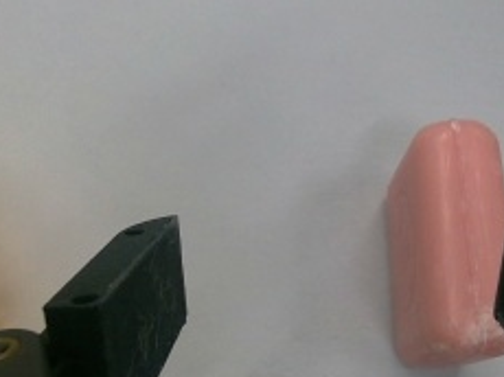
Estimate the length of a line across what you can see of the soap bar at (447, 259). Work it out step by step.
Physical span ≈ 7.6 cm
Opposite edges: (444, 123), (451, 364)
Span in pixels = √((451 − 444)² + (364 − 123)²) = 241 px
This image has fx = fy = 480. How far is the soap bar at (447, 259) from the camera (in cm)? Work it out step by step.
Distance = focal length × physical span / span in pixels = 480 × 7.6 / 241 = 15.1 cm
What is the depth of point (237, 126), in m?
0.211
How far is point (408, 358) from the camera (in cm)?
16.8
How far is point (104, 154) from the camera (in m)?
0.203
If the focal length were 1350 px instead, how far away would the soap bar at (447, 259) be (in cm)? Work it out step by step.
Distance = focal length × physical span / span in pixels = 1350 × 7.6 / 241 = 42.6 cm
